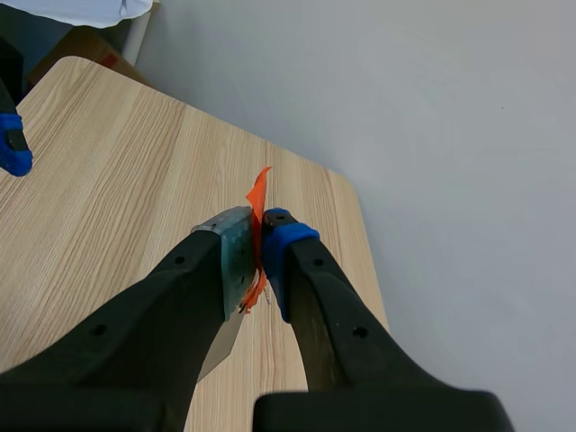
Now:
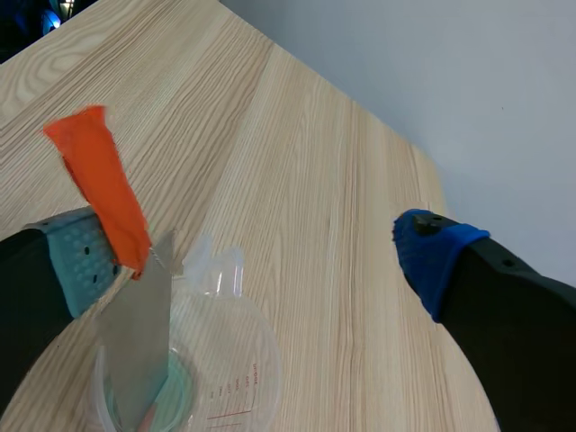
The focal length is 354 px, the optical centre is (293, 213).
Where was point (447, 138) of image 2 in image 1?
[357, 159]
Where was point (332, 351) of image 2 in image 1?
[255, 380]
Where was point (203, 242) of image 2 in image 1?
hidden
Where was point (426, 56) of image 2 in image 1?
[325, 92]
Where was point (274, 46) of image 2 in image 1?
[187, 108]
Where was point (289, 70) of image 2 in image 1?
[202, 129]
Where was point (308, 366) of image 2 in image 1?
[234, 398]
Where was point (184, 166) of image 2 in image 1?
[109, 251]
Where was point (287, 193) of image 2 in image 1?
hidden
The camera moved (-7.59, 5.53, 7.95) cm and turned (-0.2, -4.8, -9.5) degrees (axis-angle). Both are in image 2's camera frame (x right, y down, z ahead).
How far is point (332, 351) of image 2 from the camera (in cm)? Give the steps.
In image 1: (255, 380)
Lens distortion: small
Without the rotation = (255, 380) rotated by (0.2, 4.8, 9.5) degrees = (258, 371)
Disparity in x = 258 - 332 = -74 px
Pixels from centre = 258 - 293 = -35 px
Depth = (focal length * move right - pixels from centre * move ahead) / disparity = (354 * (-7.59) - (-35) * 7.95) / (-74) = (-2686.86 - (-278.25)) / (-74) = -2408.61 / (-74) = 32.5 cm
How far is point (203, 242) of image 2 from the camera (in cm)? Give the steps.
In image 1: hidden, so can't triangulate
Depth ~ 30.8 cm
